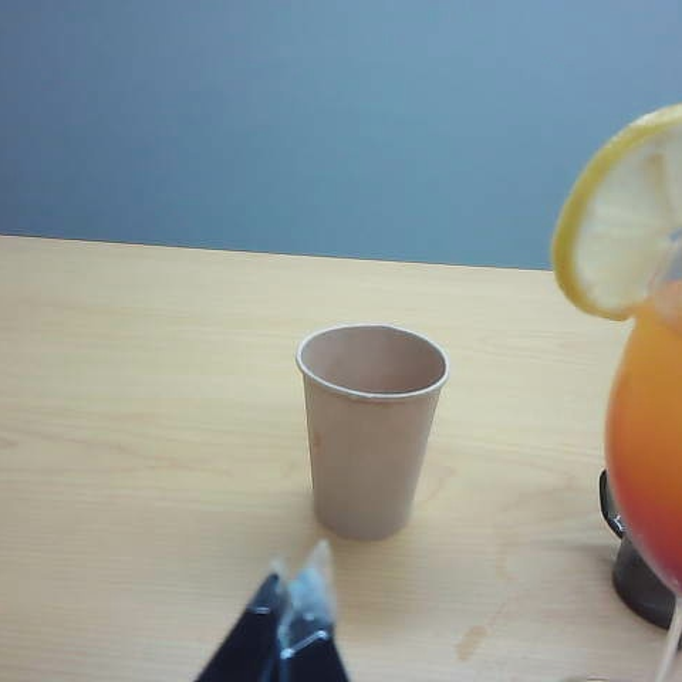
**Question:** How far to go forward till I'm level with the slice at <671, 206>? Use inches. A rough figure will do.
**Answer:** 3

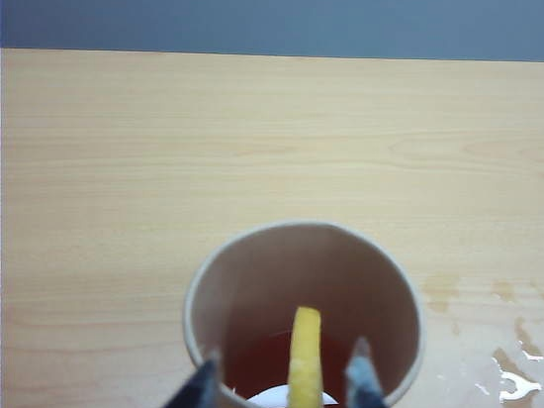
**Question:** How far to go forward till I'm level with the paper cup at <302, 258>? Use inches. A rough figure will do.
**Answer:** 3

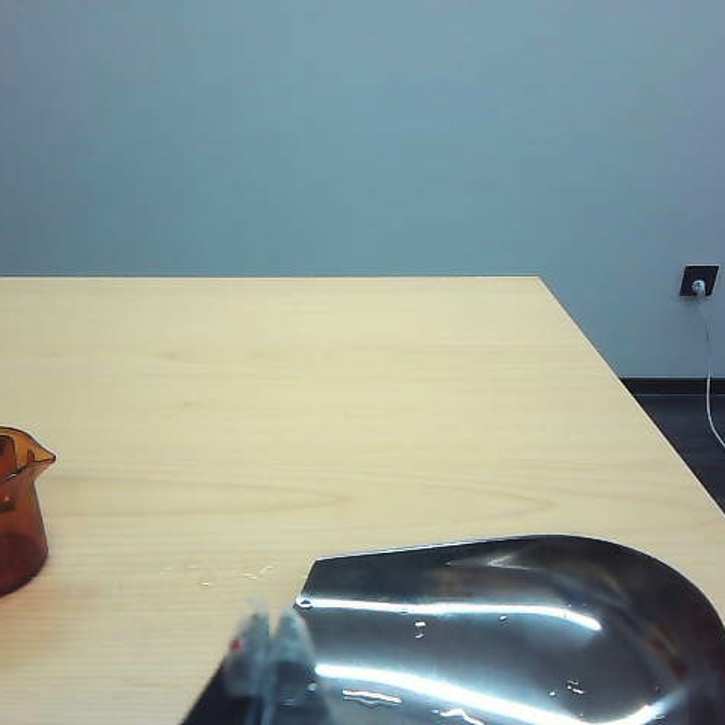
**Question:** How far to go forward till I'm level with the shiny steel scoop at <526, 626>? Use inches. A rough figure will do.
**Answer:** 5

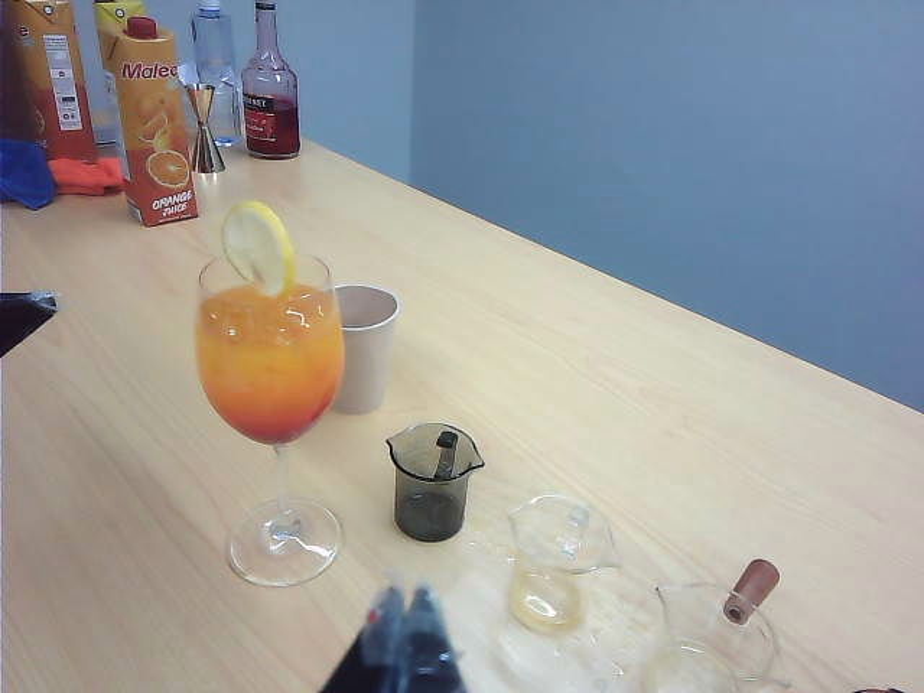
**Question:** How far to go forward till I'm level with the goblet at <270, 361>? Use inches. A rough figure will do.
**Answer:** 8

